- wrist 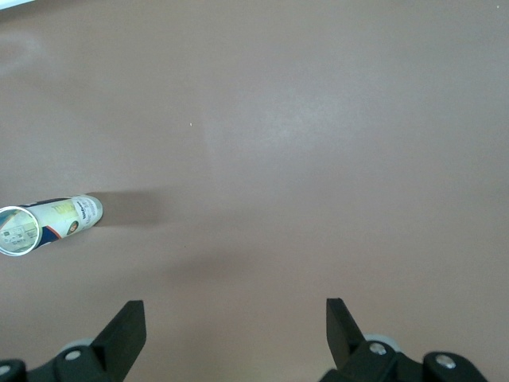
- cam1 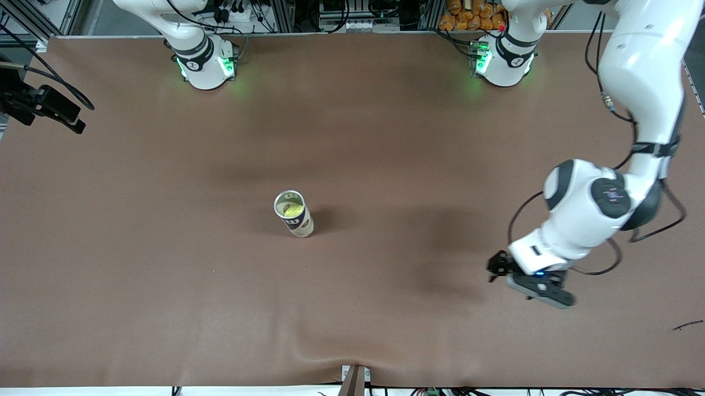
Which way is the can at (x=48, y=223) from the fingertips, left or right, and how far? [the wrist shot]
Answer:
Left: 12.1 inches.
